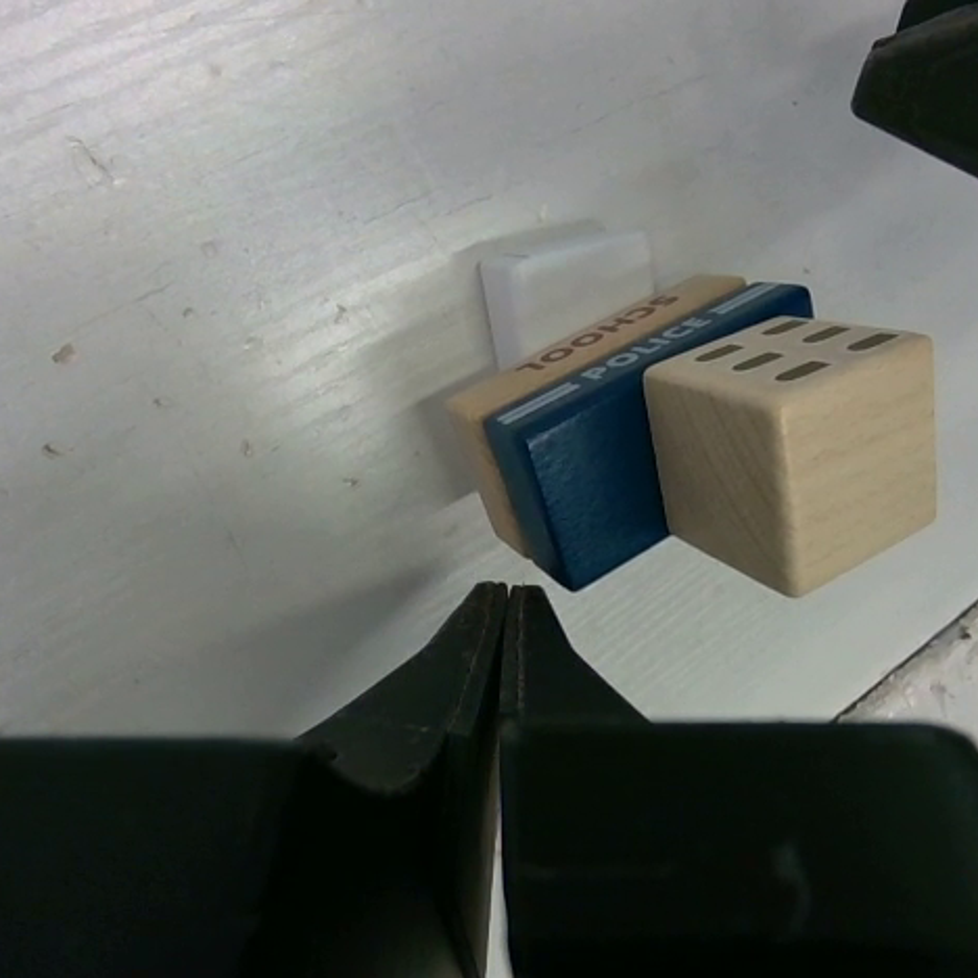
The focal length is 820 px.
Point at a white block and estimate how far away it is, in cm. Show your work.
Location: (548, 291)
Endpoints: (487, 312), (653, 279)
Size in the image = √((653 − 487)² + (312 − 279)²) = 169 px
True size ≈ 3.2 cm
Distance from the camera = focal length × true size / size in the image = 820 × 3.2 / 169 = 15.5 cm
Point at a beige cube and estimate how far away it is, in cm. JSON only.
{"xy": [795, 427], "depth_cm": 10.1}
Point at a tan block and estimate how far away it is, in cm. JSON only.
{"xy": [661, 312], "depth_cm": 14.3}
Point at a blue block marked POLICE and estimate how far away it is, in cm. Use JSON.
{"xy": [571, 448], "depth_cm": 12.2}
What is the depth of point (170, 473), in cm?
13.4
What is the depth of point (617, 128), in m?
0.155
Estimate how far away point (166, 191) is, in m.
0.123
